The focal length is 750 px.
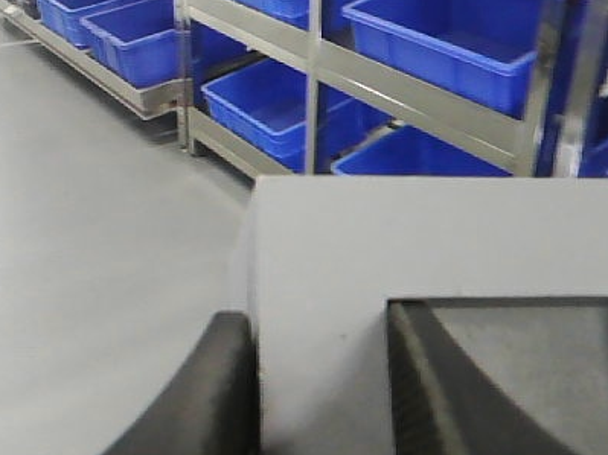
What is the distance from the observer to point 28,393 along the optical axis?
60.22 inches

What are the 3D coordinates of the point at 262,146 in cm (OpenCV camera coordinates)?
(-11.6, -22.8, 210.7)

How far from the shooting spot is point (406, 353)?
0.10 meters

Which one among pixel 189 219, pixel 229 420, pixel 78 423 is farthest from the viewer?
pixel 189 219

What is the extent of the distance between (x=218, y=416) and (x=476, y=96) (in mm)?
1397

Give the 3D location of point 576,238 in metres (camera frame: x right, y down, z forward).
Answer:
(0.045, 0.002, 0.125)

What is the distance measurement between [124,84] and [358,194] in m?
2.45

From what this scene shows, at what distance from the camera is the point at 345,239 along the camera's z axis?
121 millimetres

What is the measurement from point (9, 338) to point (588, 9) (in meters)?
1.33

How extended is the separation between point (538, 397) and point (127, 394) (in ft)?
4.88

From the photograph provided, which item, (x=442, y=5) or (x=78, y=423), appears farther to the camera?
(x=442, y=5)

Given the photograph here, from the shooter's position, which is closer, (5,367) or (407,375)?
(407,375)

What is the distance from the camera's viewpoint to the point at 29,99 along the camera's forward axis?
2.85m

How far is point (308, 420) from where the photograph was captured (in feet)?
0.37

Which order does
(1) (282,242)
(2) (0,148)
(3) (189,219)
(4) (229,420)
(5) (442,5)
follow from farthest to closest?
(2) (0,148), (3) (189,219), (5) (442,5), (1) (282,242), (4) (229,420)

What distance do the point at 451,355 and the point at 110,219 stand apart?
6.871ft

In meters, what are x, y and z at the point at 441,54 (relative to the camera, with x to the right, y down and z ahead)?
(0.264, -0.335, 1.425)

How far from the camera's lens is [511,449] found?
78 millimetres

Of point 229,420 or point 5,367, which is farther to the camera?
point 5,367

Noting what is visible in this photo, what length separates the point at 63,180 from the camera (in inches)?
91.00

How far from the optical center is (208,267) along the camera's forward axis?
1929 mm

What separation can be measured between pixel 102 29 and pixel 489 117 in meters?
1.65

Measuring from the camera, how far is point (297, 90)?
2437 millimetres
